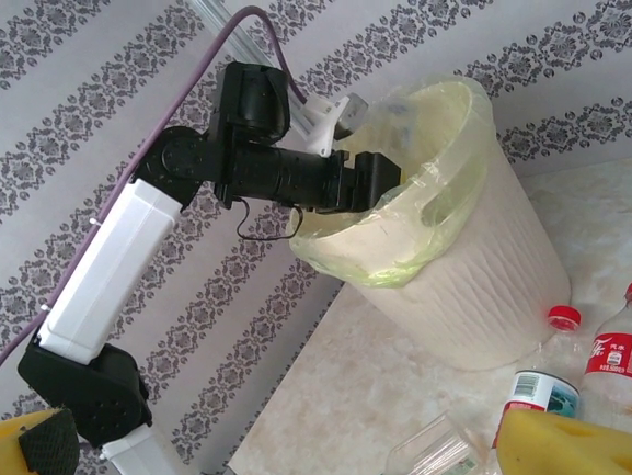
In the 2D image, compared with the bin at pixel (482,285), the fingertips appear lower.
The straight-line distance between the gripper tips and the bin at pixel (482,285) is 440 mm.
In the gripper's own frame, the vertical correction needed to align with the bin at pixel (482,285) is 152 mm down.
